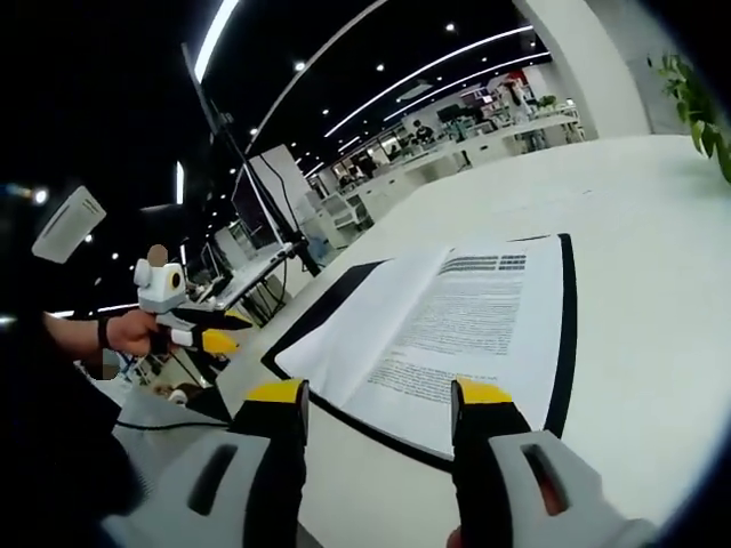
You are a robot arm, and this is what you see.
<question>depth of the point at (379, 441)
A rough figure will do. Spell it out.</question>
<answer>eighteen centimetres</answer>
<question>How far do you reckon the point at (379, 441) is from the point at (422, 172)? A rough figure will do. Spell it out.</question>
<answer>three hundred four centimetres</answer>
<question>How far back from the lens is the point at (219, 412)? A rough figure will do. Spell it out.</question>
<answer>thirty-three centimetres</answer>
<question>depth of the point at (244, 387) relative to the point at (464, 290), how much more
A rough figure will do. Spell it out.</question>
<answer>nine centimetres</answer>
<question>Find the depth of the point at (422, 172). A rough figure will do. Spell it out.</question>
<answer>two hundred seventy-seven centimetres</answer>
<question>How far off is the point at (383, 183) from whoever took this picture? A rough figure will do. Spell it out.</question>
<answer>two hundred seventy-six centimetres</answer>
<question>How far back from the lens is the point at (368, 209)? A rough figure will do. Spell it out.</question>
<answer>two hundred ninety-six centimetres</answer>
